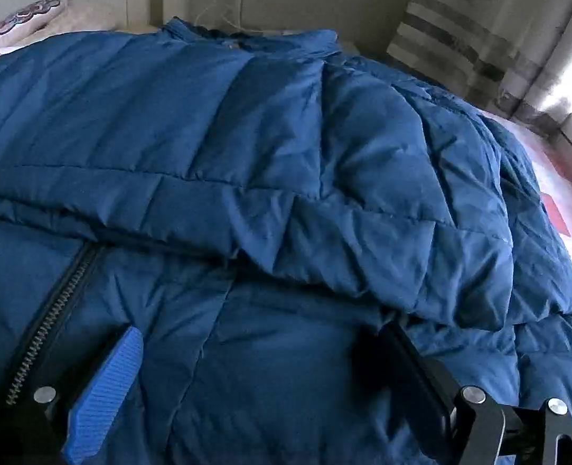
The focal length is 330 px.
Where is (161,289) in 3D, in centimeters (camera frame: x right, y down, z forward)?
(-4.8, 2.2, 11.9)

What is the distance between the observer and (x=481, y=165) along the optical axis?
131mm

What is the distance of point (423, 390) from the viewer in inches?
3.01

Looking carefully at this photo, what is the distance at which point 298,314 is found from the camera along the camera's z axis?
0.12 metres

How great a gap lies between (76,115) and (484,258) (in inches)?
8.20

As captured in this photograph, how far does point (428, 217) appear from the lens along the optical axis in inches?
4.55

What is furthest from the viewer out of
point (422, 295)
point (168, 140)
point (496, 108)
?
point (496, 108)

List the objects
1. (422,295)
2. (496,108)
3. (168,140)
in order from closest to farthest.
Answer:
(422,295)
(168,140)
(496,108)

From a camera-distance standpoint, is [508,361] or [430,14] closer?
[508,361]

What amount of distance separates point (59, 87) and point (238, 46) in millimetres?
175

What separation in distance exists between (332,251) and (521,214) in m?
0.13

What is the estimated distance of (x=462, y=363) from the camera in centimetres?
11.1

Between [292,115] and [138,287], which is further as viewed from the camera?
[292,115]

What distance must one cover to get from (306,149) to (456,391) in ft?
0.34

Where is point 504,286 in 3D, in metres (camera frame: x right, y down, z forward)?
(0.089, 0.021, 0.109)

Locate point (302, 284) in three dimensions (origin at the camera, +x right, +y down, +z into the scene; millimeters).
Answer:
(6, 20, 123)

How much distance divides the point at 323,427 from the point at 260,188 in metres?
0.09

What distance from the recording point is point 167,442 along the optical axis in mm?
83

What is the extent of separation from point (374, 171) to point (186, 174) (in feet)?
0.24

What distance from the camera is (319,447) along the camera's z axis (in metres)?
0.09

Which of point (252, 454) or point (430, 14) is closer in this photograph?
point (252, 454)

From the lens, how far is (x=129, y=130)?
135mm

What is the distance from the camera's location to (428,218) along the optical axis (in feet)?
0.38
